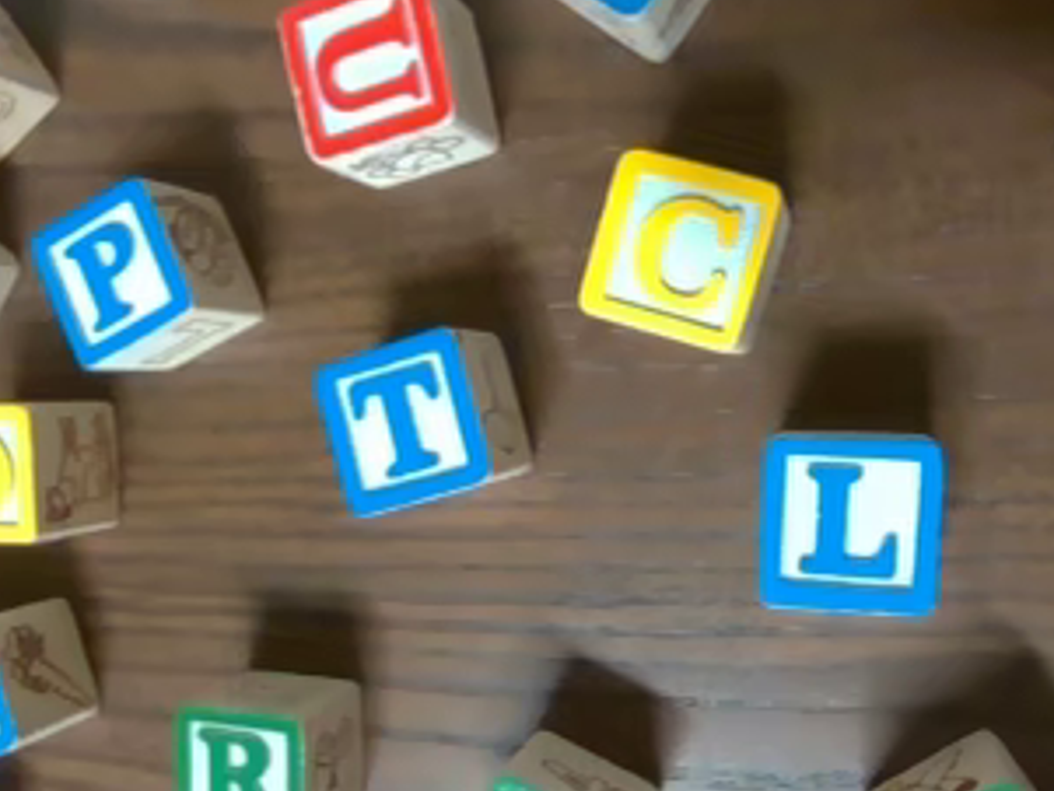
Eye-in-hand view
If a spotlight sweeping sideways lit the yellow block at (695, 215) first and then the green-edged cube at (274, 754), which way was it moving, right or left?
Left.
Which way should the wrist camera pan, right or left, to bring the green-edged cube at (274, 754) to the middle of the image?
Left.
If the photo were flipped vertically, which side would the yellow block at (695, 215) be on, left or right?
Right.
